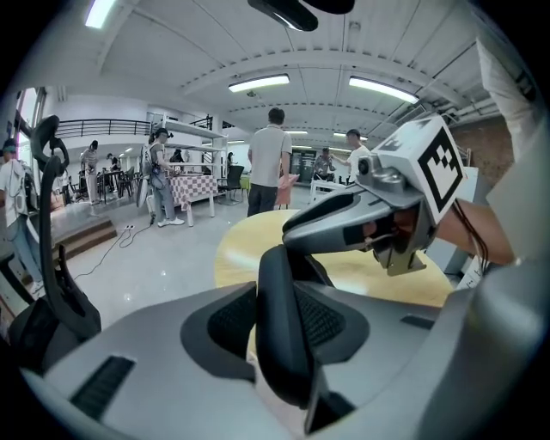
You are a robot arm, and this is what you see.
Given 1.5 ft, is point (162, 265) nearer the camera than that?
no
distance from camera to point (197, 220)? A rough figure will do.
The picture puts point (197, 220) at a depth of 7 ft.
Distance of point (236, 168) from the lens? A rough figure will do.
The depth at point (236, 168) is 10 ft.
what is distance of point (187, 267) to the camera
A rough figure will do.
The estimated depth of point (187, 267) from the camera is 4 ft.
